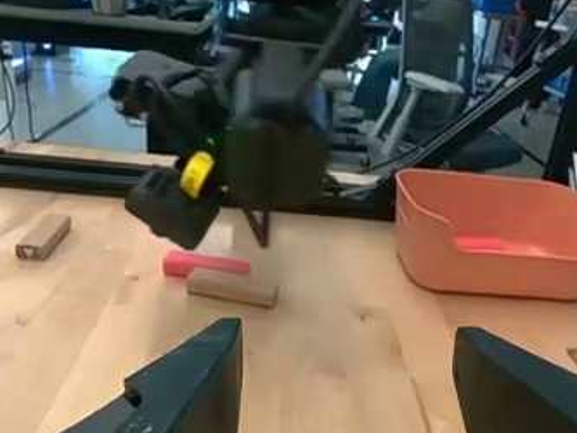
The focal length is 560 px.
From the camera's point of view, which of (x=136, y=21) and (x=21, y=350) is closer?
(x=21, y=350)

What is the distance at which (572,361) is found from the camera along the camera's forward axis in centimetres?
43.2

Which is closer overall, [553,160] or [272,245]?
[272,245]

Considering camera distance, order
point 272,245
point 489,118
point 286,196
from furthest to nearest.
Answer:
point 489,118 → point 272,245 → point 286,196

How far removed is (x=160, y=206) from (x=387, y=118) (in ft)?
7.076

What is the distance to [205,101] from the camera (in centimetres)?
39.3

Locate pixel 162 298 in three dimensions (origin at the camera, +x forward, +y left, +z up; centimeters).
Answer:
(46.4, 10.4, -6.8)

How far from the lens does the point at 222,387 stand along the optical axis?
81 mm

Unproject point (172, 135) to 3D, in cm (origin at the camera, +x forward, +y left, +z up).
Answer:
(40.6, 8.2, 5.6)

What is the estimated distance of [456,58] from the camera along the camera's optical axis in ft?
8.424

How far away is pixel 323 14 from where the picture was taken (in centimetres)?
33.9

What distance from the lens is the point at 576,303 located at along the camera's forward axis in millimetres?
521

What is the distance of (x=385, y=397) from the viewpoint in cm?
37.1

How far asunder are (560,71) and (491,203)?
0.162 meters

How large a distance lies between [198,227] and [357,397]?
157 mm

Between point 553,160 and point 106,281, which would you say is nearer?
point 106,281

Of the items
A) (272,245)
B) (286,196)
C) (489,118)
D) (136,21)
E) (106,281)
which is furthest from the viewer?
(136,21)

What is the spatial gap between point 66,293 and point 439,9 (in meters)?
2.501

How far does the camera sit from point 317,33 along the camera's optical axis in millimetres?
334

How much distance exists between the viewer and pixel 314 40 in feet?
1.100

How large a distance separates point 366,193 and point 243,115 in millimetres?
385

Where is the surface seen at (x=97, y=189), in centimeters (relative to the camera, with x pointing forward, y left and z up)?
(66.1, 22.0, 3.0)

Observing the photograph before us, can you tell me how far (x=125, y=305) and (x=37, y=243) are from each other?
0.118 m
